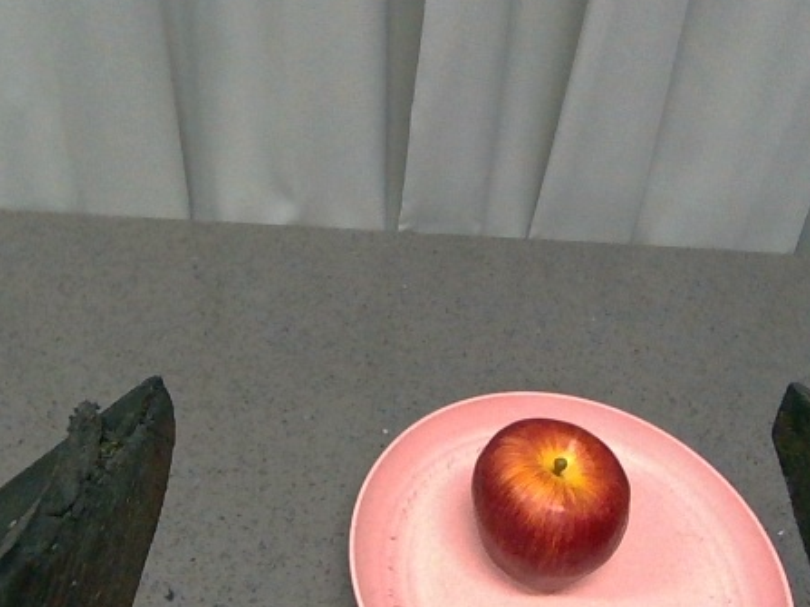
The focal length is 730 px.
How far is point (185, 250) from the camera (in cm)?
64.9
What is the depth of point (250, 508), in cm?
42.1
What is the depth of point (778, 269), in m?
0.69
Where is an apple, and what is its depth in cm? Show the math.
Location: (549, 484)
Opposite edges: (506, 428), (591, 571)
Size in the image = √((591 - 506)² + (571 - 428)²) = 166 px
True size ≈ 8.0 cm
Distance from the camera = focal length · true size / size in the image = 730 · 8.0 / 166 = 35.2 cm
